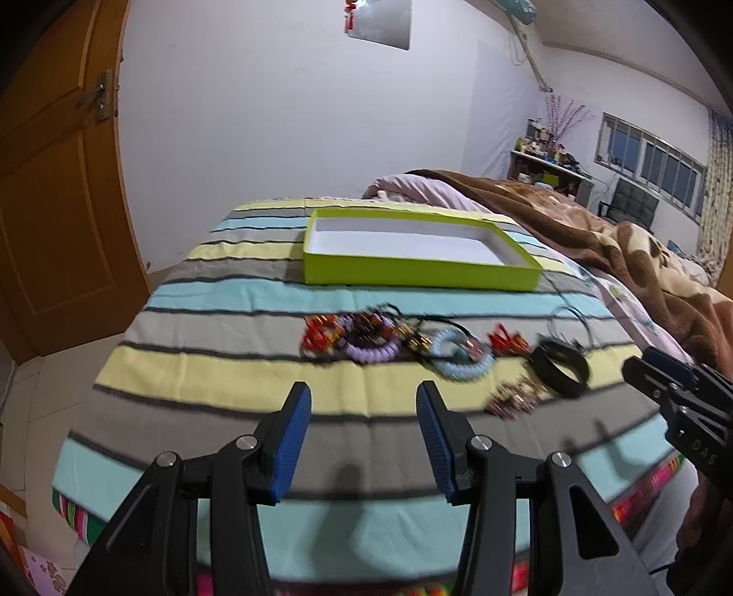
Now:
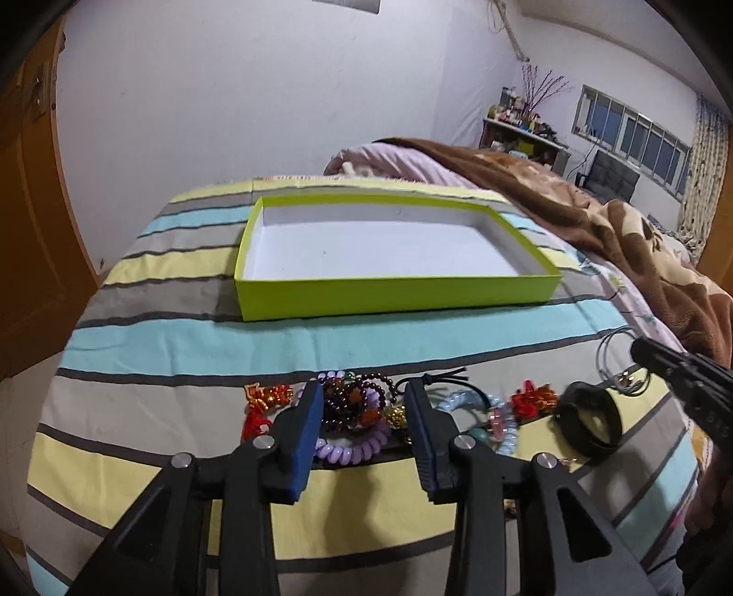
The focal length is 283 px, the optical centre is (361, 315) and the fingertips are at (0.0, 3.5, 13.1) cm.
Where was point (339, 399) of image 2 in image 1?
[366, 322]
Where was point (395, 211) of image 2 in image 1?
[418, 226]
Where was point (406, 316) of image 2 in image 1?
[421, 289]
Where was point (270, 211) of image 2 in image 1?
[322, 221]
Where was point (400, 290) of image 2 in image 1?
[415, 269]
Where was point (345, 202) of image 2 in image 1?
[379, 217]
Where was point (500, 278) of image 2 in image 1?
[490, 266]
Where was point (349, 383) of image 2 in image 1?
[371, 312]
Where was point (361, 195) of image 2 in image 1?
[392, 213]
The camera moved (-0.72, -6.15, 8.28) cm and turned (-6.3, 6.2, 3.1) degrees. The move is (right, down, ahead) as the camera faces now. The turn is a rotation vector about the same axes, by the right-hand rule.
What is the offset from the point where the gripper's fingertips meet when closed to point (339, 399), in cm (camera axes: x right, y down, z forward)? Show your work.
In image 1: (366, 322)
Lens distortion: small
Corrected for the turn = (366, 322) rotated by (6.3, -6.2, -3.1) degrees = (335, 291)
Disparity in y = 291 − 399 = -108 px
Pixels from centre = 291 − 315 = -24 px
Depth = (focal length × move down − pixels from centre × move ahead) / disparity = (283 × (-6.15) − (-24) × 8.28) / (-108) = (-1740.45 − (-198.72)) / (-108) = -1541.73 / (-108) = 14.3 cm
Right of the camera ≈ -1.1 cm
Down from the camera ≈ 4.4 cm
Offset = (right, down, depth) − fingertips = (-1.1, 4.4, 14.3) − (0.0, 3.5, 13.1) = (-1.1, 0.9, 1.2) cm
Would the fingertips close on that exact spot? maybe
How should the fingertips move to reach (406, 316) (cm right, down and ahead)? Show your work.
In image 1: (421, 289)
Lens distortion: small
Corrected for the turn = (421, 289) rotated by (6.3, -6.2, -3.1) degrees = (388, 255)
Disparity in y = 255 − 316 = -61 px
Pixels from centre = 255 − 315 = -60 px
Depth = (focal length × move down − pixels from centre × move ahead) / disparity = (283 × (-6.15) − (-60) × 8.28) / (-61) = (-1740.45 − (-496.8)) / (-61) = -1243.65 / (-61) = 20.4 cm
Right of the camera = (x − centre x) × depth / focal length = (406 − 361) × 20.4 / 283 = 3.2 cm
Down from the camera = (y − centre y) × depth / focal length = (316 − 315) × 20.4 / 283 = 0.1 cm
Offset = (right, down, depth) − fingertips = (3.2, 0.1, 20.4) − (0.0, 3.5, 13.1) = (3.2, -3.4, 7.3) cm
Would the fingertips close on that exact spot? no
